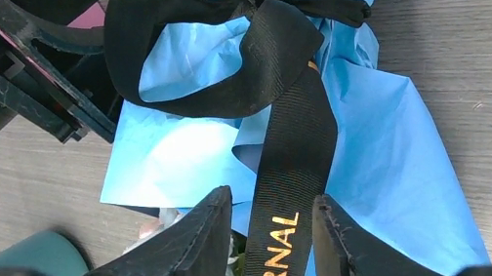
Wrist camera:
Question: How far should I advance the hand so its fingertips are level with the blue paper wrap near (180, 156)? Answer in a sentence.
Answer: The remaining forward travel before the fingers are even with the blue paper wrap is 3.8 centimetres.

Question: pointing line of jaws within 2.2 centimetres of the blue paper wrap
Answer: no

